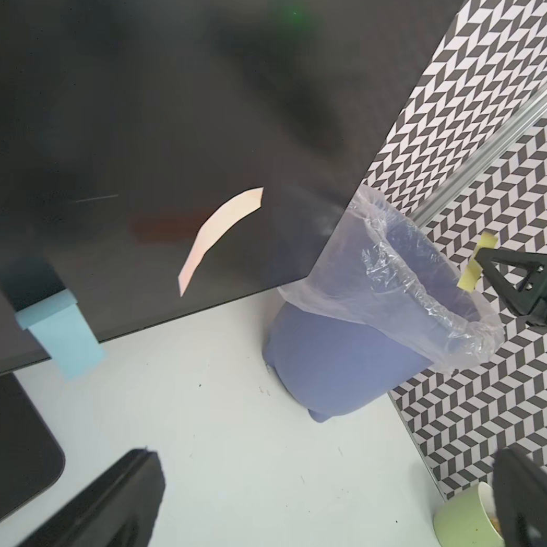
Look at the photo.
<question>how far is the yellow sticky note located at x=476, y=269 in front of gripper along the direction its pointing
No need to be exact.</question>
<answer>I'd say 29 cm.</answer>
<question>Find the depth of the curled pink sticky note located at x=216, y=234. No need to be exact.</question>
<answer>That's 22 cm.</answer>
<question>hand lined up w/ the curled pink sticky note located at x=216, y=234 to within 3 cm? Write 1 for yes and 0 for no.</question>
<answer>0</answer>
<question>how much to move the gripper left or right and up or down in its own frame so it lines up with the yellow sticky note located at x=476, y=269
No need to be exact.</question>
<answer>Go 20 cm right and 11 cm down.</answer>
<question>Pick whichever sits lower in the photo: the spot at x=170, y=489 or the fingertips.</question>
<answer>In the photo, the spot at x=170, y=489 appears lower than the fingertips.</answer>
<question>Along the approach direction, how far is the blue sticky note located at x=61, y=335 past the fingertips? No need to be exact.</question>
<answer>About 6 cm.</answer>
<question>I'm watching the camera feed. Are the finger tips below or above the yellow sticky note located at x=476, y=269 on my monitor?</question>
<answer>The finger tips appear below the yellow sticky note located at x=476, y=269 in the shot.</answer>
